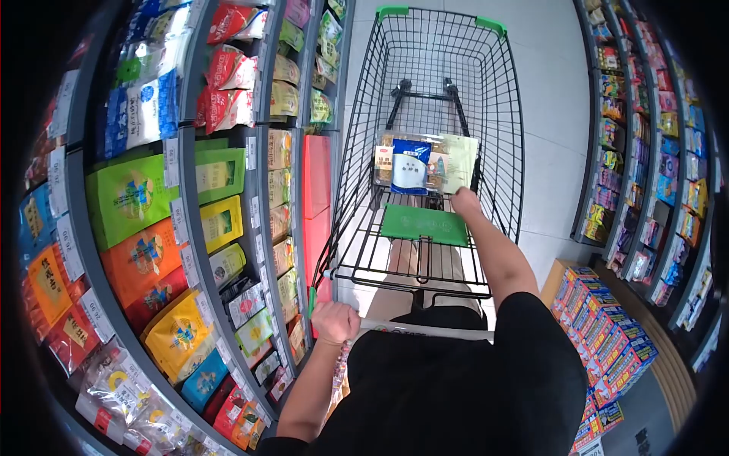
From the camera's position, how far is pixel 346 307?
0.529m

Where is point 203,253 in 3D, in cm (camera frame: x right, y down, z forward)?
(-40.3, 2.3, 43.5)

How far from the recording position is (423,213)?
737mm

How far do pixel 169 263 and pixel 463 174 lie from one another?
95.6 cm

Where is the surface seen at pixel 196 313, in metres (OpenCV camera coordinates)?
(-0.444, 0.175, 0.428)

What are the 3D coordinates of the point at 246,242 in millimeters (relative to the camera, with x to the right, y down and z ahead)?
(-457, -2, 736)

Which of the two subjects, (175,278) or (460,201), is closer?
(175,278)

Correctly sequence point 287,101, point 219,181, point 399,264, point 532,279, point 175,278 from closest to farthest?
point 532,279
point 175,278
point 219,181
point 287,101
point 399,264

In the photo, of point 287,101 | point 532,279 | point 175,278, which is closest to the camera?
point 532,279

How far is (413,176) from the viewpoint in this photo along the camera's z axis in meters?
0.783

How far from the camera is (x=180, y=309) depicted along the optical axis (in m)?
0.391

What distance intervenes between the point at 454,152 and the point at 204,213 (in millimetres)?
868

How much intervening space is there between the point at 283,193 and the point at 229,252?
12.62 inches

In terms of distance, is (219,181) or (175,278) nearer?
(175,278)

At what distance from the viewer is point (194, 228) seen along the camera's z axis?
400 mm

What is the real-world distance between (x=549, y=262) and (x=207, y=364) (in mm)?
1985

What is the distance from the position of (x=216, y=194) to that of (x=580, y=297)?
1.761 m

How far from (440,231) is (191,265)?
2.197ft

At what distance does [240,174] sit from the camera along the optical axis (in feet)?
2.065

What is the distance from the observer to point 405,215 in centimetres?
72.5

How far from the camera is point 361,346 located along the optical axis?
23.49 inches

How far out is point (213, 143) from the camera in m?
0.570

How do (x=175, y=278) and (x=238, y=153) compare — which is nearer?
(x=175, y=278)
